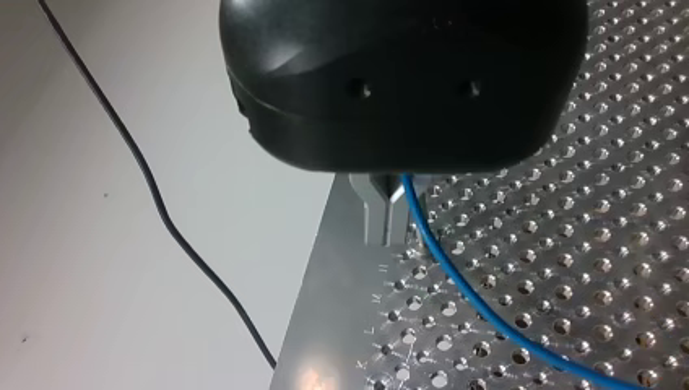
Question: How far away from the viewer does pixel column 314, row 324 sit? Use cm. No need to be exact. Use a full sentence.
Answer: From where the picture was taken, pixel column 314, row 324 is about 30 cm away.

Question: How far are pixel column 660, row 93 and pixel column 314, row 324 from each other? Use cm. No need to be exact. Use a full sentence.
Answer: Between pixel column 660, row 93 and pixel column 314, row 324, the distance is 28 cm.

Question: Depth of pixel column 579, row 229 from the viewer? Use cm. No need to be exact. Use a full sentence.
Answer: The distance from the camera to pixel column 579, row 229 comes out to 29 cm.

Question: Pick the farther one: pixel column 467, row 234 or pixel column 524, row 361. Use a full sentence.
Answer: Ranking pixel column 467, row 234 and pixel column 524, row 361 by depth, the farther comes out as pixel column 467, row 234.

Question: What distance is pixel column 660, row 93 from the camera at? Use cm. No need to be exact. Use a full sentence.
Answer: The depth of pixel column 660, row 93 is 34 cm.

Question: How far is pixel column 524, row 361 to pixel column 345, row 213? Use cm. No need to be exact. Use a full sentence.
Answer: A string stretched from pixel column 524, row 361 to pixel column 345, row 213 would measure 14 cm.

